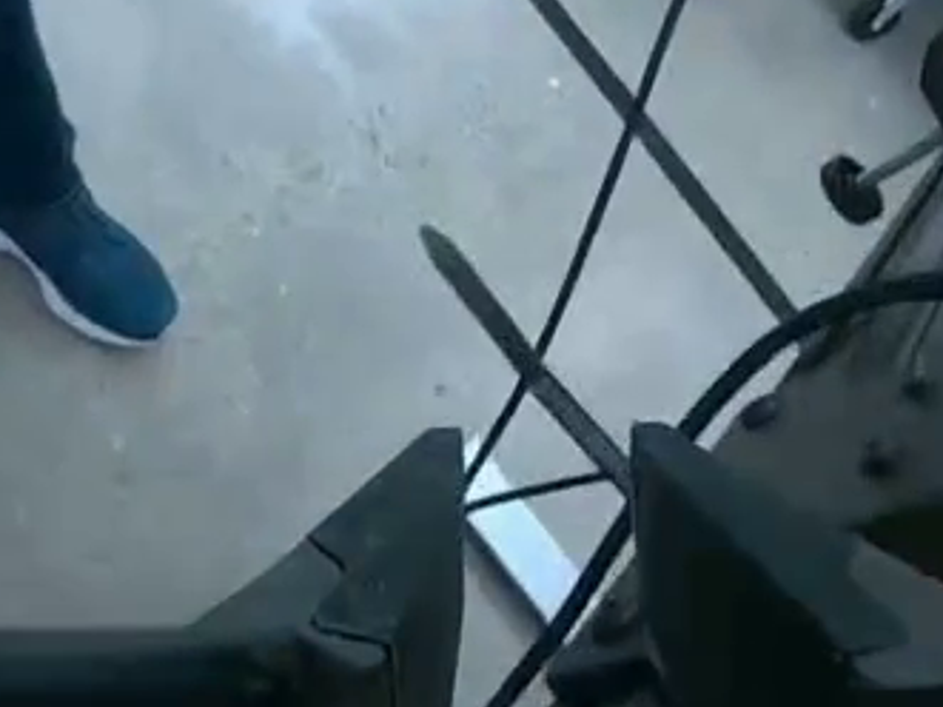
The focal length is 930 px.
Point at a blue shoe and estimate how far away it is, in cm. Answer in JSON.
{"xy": [103, 286], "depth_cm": 83.6}
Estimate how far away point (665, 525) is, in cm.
9.2
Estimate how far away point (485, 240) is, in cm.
118.2
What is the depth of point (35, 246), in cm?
80.5
